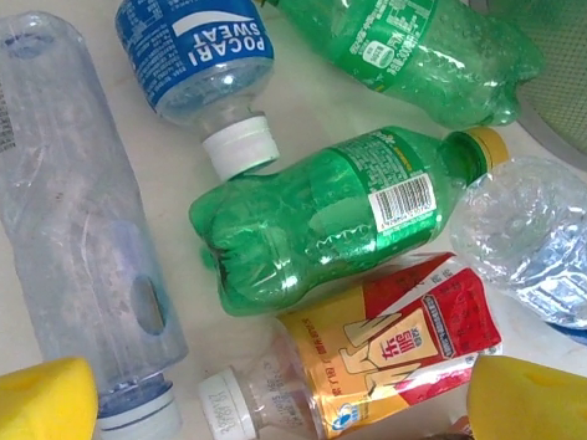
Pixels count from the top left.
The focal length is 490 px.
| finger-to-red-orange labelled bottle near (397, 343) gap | 12.1 cm |
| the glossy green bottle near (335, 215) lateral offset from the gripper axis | 2.3 cm to the right |
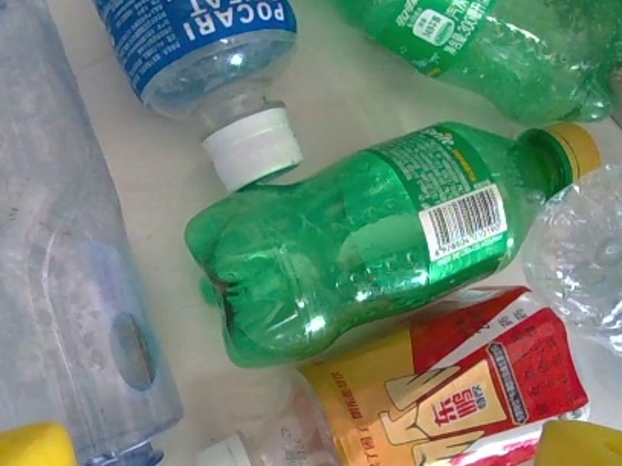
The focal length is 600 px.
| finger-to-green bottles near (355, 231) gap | 10.5 cm |
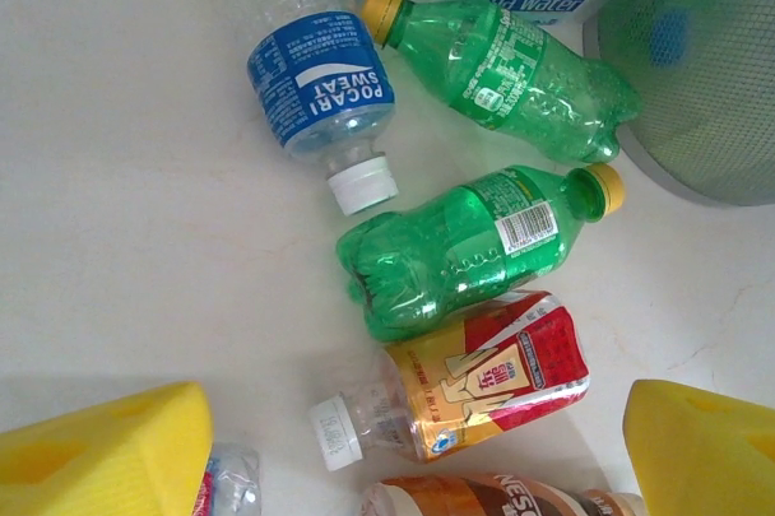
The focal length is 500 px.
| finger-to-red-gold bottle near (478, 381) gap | 13.8 cm |
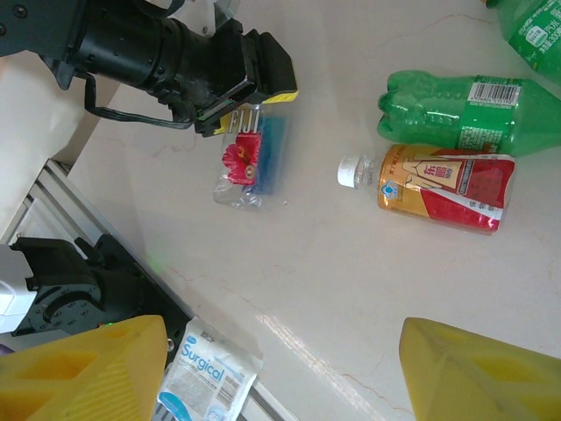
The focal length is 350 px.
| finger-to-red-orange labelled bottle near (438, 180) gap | 20.7 cm |
